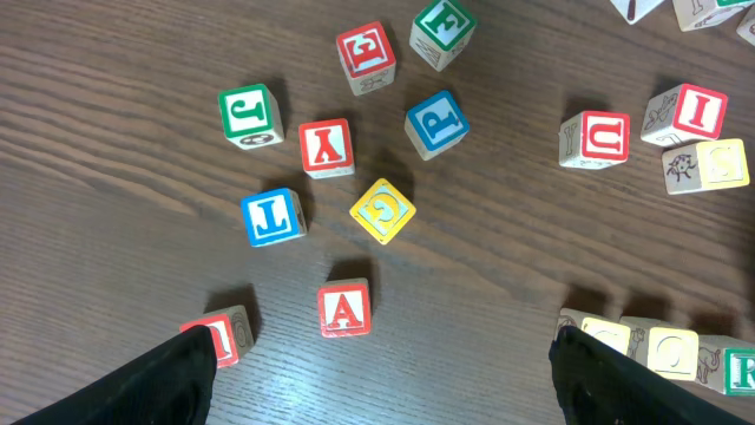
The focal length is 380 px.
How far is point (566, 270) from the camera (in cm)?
26.2
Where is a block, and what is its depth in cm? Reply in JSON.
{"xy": [437, 125], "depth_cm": 23.5}
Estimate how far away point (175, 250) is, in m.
0.26
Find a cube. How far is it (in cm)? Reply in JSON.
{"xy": [383, 210], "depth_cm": 23.2}
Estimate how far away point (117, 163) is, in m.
0.26
